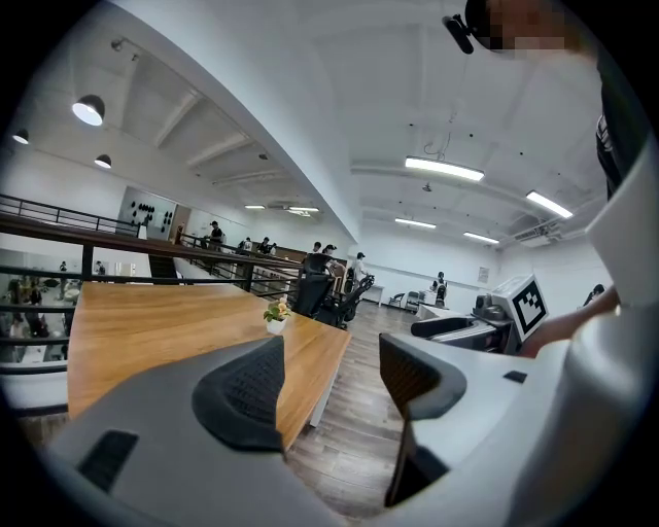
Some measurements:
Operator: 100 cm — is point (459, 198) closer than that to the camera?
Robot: Nope
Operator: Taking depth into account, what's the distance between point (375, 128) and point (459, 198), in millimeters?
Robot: 2710 mm
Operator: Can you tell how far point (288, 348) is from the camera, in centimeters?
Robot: 52.6 cm
